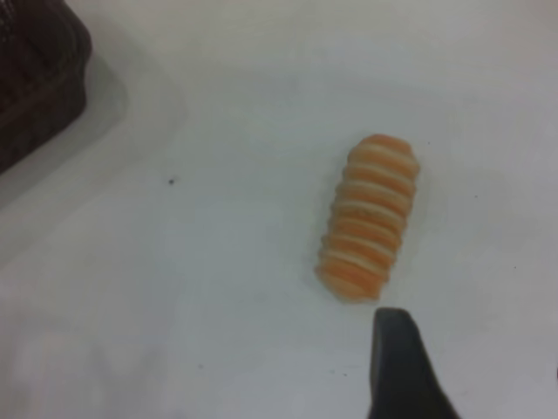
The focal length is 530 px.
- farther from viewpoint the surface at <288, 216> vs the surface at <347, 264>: surface at <288, 216>
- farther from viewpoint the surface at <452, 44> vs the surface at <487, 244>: surface at <452, 44>
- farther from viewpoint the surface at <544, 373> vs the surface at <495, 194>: surface at <495, 194>
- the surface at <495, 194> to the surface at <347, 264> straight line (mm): 155
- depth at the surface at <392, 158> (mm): 444
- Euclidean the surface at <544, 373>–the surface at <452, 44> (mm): 316
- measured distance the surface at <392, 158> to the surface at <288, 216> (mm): 104
